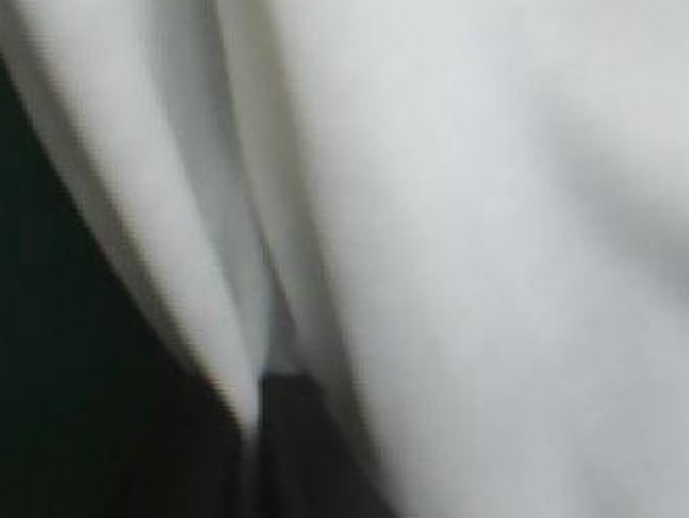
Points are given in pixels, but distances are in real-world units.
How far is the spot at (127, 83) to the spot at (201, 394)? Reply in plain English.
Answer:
Best guess: 3 centimeters.
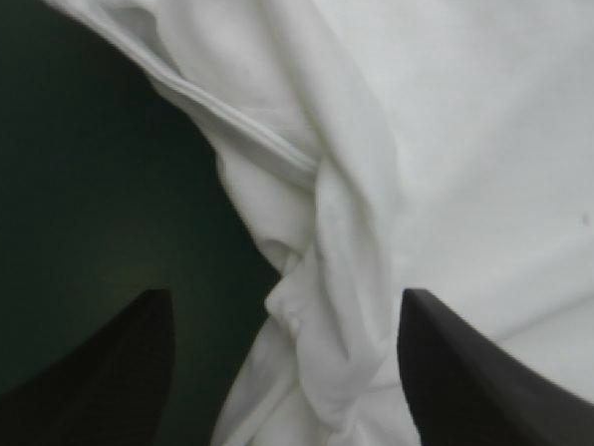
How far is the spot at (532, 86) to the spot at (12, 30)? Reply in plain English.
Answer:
Best guess: 21 centimeters.
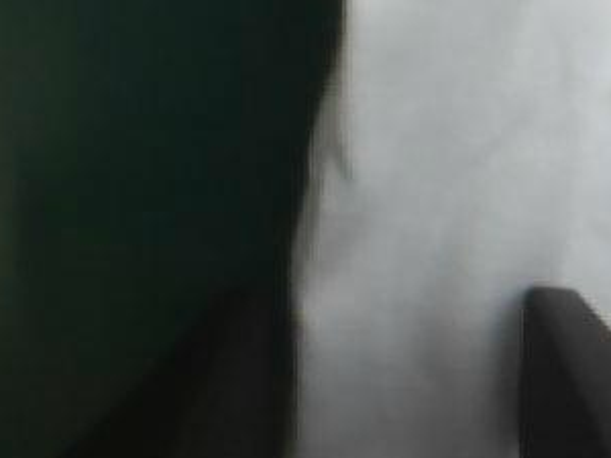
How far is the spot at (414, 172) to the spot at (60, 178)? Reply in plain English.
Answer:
Best guess: 5 centimeters.
